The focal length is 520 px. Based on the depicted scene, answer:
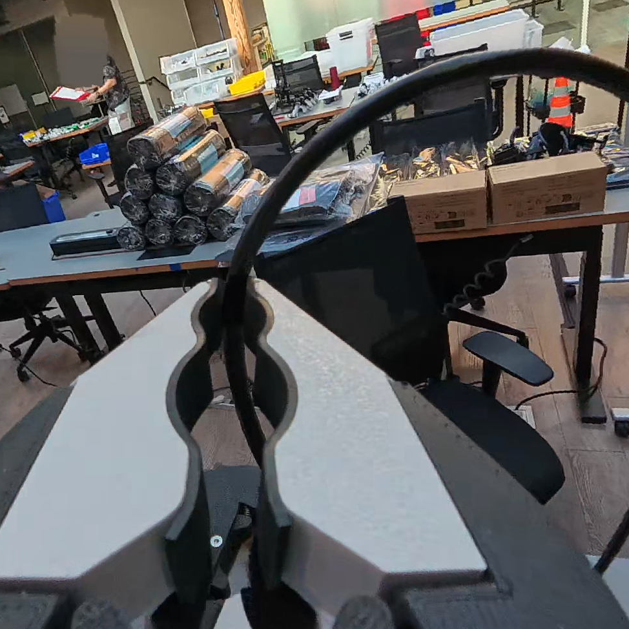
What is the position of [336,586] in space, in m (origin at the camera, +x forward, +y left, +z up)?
(0.068, -0.002, -0.035)

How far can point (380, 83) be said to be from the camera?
412.1 cm

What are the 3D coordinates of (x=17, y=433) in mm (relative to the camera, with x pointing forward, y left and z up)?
(78, 49, -19)

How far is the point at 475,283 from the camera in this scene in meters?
1.801

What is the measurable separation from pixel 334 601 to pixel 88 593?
0.032 meters

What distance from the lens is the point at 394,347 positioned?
149.0cm

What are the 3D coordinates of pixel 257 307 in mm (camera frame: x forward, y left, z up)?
(118, 14, 2)

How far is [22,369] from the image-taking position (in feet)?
9.647

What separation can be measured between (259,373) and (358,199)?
1840mm

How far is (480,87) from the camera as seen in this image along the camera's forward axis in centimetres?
310.2

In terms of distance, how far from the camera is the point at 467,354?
8.238 ft

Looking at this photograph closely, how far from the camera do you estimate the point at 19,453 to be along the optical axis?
0.245 ft

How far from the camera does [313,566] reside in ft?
0.225

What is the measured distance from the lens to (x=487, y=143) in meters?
2.258
